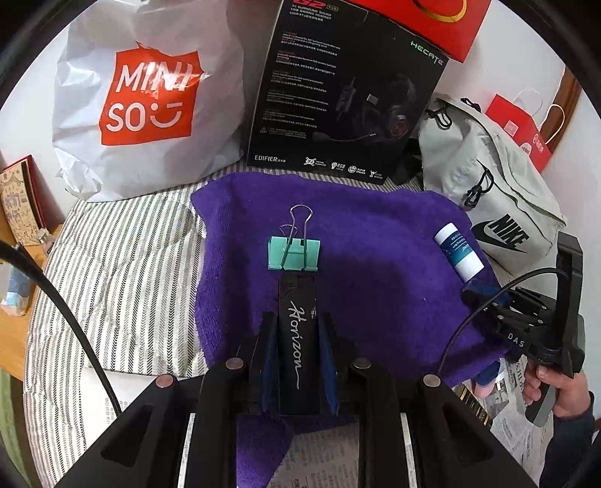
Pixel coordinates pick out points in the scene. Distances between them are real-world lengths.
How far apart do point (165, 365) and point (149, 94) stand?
0.198 metres

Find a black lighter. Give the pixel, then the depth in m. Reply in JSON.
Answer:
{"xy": [298, 338], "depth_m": 0.112}

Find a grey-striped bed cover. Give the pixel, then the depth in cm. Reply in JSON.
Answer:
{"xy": [124, 262], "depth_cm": 16.3}

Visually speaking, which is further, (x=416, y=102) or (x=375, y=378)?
(x=416, y=102)

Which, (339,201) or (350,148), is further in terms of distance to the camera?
(350,148)

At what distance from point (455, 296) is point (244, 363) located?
25.4 centimetres

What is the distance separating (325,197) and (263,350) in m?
0.180

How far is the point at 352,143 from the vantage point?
26.5cm

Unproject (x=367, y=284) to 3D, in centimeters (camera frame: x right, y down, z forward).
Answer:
(6.5, 2.2, 20.5)

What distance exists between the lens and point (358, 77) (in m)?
0.189

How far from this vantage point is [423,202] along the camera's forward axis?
263mm

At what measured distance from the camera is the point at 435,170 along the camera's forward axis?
30.1 cm

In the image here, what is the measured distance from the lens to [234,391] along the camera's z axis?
0.215 feet

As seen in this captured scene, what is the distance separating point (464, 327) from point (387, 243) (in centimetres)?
13.4

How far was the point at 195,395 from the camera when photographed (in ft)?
0.213

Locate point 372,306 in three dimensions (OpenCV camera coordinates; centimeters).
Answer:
(6.6, 3.9, 19.2)

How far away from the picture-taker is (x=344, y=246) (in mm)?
225

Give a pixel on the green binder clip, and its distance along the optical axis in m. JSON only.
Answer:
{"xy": [295, 253], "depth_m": 0.188}

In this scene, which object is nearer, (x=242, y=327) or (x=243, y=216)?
(x=242, y=327)

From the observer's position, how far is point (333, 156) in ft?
0.918
